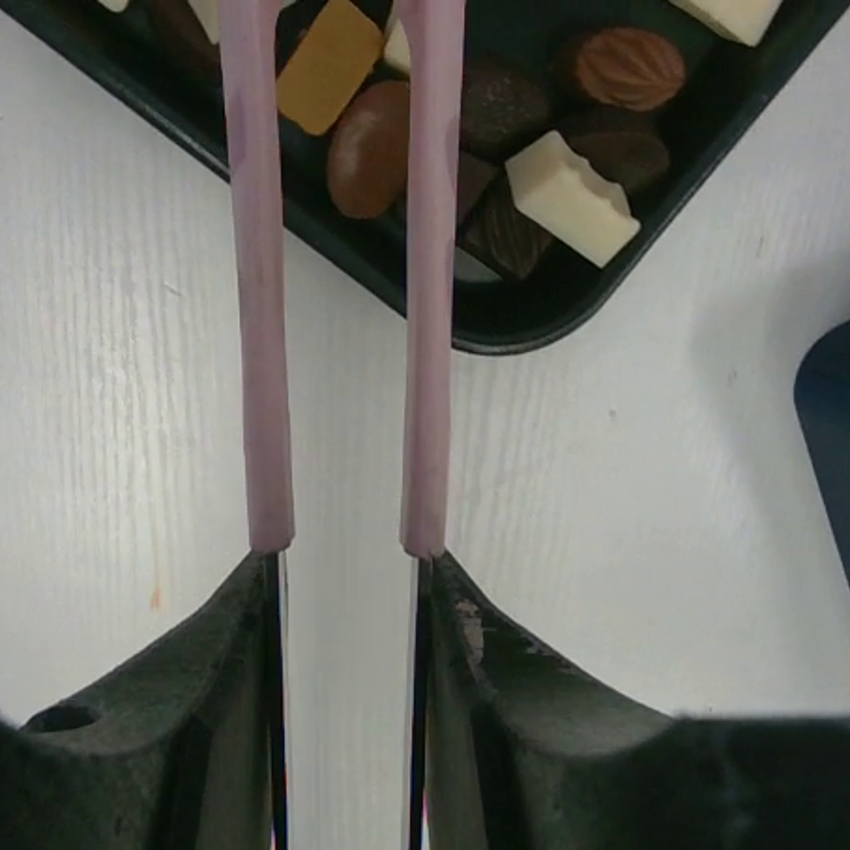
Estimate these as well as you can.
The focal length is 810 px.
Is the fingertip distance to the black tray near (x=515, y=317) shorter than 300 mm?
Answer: yes
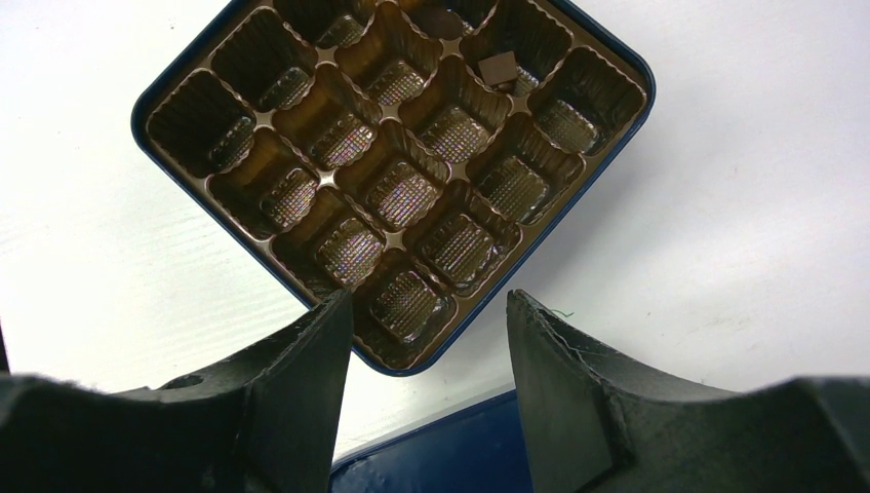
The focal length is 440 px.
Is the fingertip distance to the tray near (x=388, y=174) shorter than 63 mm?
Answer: no
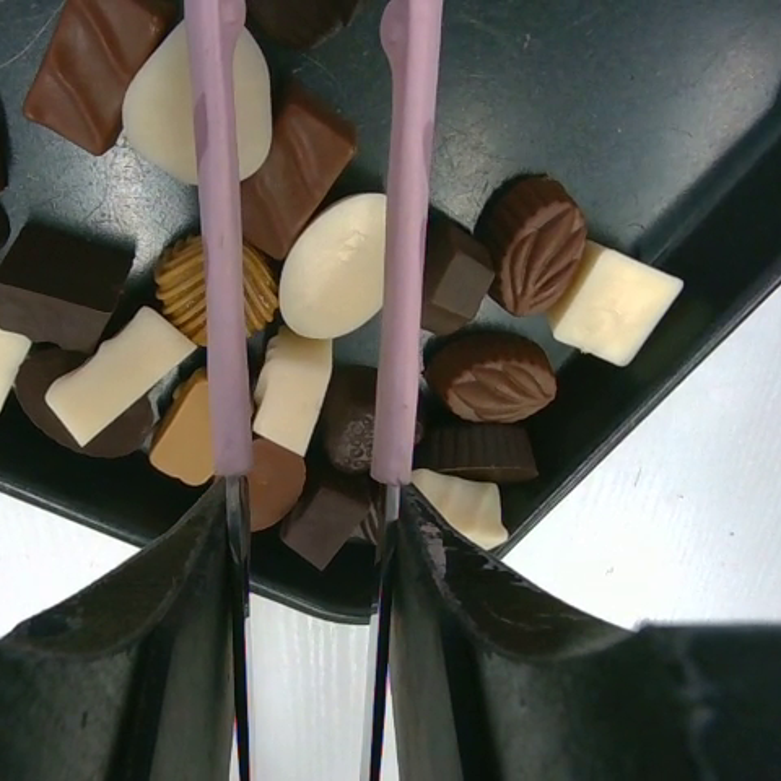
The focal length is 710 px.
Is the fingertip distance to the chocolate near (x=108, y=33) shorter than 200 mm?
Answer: yes
